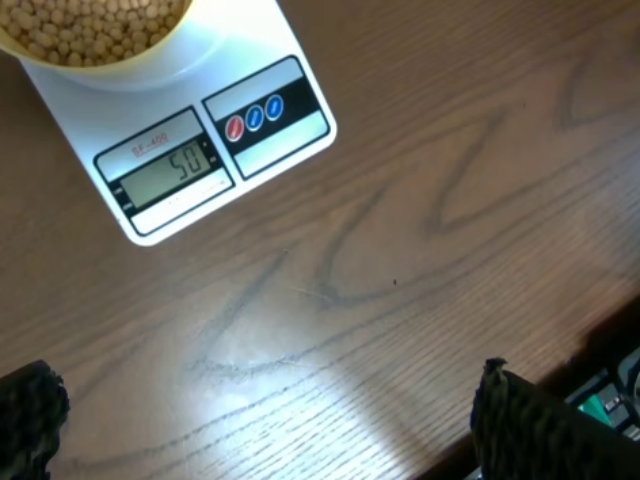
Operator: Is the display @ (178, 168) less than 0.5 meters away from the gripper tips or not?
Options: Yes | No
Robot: Yes
